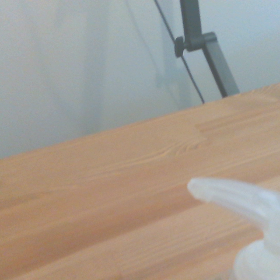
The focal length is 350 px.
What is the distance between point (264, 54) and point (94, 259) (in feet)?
2.551

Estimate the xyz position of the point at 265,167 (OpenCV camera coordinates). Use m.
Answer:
(0.139, 0.031, 0.387)

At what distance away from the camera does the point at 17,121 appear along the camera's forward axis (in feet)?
2.582

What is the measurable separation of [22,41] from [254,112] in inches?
18.46

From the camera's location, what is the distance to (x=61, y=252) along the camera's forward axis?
1.046ft

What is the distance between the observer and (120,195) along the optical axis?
1.209 feet

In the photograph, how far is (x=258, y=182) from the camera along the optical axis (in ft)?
1.213

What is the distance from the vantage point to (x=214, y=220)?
0.336 m

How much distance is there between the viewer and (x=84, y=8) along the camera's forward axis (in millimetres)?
707

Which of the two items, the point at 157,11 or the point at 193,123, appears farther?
the point at 157,11

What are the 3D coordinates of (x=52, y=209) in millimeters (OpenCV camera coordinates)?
(-87, 70, 359)

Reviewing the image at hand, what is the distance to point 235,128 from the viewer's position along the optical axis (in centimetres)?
44.7

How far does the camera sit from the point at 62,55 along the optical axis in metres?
0.740

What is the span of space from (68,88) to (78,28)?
0.434ft

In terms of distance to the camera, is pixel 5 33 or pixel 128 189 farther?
pixel 5 33

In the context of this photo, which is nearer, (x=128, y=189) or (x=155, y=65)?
(x=128, y=189)

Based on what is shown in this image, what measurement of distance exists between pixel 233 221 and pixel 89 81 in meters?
0.543

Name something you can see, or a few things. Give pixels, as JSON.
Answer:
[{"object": "pump nozzle", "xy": [259, 204]}]
